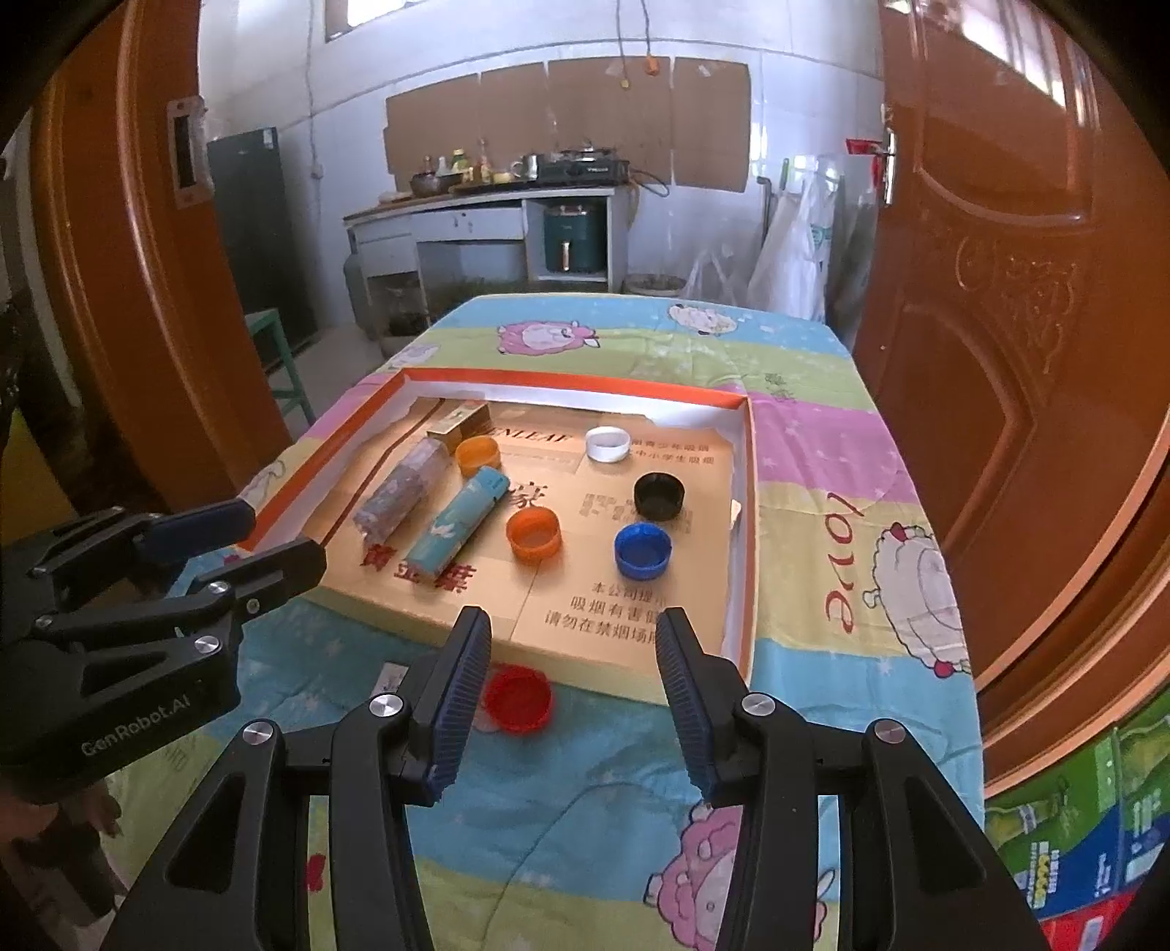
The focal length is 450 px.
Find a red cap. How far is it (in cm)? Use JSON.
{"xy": [518, 699], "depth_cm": 18.9}
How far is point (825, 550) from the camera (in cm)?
24.9
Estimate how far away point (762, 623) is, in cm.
21.6
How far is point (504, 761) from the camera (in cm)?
17.2
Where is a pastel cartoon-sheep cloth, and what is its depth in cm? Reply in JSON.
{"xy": [842, 454], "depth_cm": 31.9}
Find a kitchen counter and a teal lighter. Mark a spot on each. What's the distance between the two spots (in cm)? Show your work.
Kitchen counter: at (483, 213), depth ≈ 144.9 cm
Teal lighter: at (458, 531), depth ≈ 25.5 cm
Offset in the image plane ≈ 115.3 cm
Depth offset = 144.9 − 25.5 = 119.4 cm
Straight-line distance = √(offset in the image plane² + depth offset²) = √(115.3² + 119.4²) = 166.0 cm
